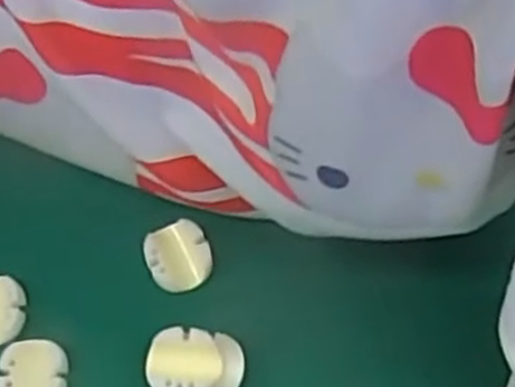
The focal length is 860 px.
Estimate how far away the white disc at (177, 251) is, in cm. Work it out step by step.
Opposite edges: (166, 225), (194, 289)
Physical size ≈ 2.8 cm
Size in the image = √((194 − 166)² + (289 − 225)²) = 70 px
Distance from the camera = focal length × physical size / size in the image = 860 × 2.8 / 70 = 34.4 cm
